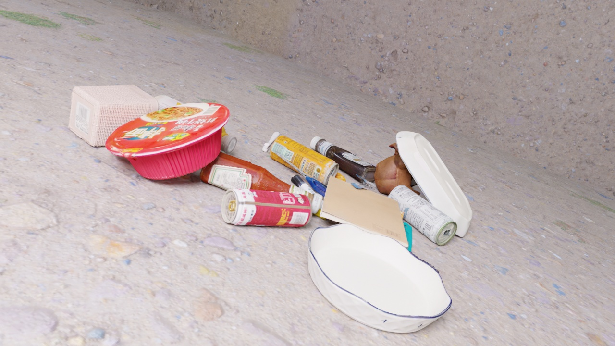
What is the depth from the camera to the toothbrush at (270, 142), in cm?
108.2
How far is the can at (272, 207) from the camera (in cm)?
66.9
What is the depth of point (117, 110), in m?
0.708
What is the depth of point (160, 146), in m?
0.661
